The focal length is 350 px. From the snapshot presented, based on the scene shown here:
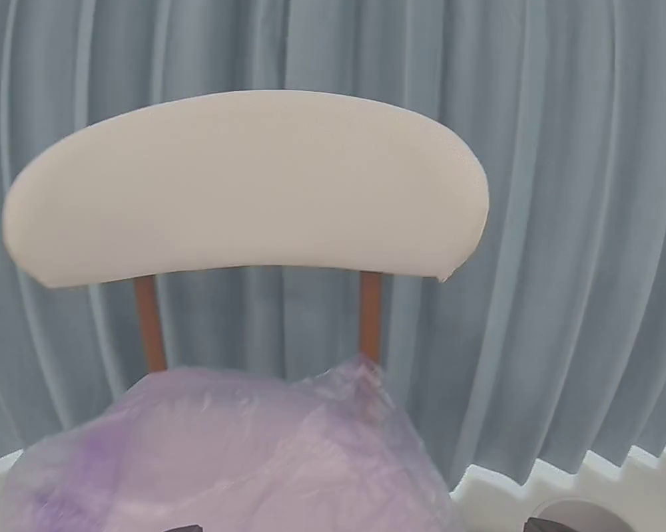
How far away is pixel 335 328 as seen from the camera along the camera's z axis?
2.009 feet

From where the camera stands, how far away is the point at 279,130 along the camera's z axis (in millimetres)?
335

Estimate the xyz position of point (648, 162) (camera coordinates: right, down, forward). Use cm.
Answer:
(64.1, -26.2, 56.5)

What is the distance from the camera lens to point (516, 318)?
2.222 ft

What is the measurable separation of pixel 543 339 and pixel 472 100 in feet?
1.593

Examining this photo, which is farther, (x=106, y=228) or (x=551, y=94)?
(x=551, y=94)

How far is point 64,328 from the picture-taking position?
0.625 metres

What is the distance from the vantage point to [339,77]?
0.546 meters

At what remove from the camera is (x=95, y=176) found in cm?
30.7

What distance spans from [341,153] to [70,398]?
30.53 inches

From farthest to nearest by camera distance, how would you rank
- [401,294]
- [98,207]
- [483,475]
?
[483,475] → [401,294] → [98,207]

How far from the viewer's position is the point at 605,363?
0.642 m

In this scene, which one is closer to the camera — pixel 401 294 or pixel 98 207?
pixel 98 207

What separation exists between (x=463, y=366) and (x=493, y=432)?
256 mm

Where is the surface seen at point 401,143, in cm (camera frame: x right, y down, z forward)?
(6.2, -11.5, 31.9)

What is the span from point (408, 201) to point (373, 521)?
281 millimetres

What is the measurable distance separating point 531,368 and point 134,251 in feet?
2.458

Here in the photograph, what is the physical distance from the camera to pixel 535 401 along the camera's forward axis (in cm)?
64.9

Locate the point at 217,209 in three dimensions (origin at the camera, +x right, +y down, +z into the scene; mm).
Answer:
(-115, -60, 347)

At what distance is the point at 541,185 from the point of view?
2.062 feet

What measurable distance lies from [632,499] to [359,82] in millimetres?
1208

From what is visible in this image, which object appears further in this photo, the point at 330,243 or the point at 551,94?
the point at 551,94

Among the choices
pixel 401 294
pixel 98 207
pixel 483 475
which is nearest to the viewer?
pixel 98 207
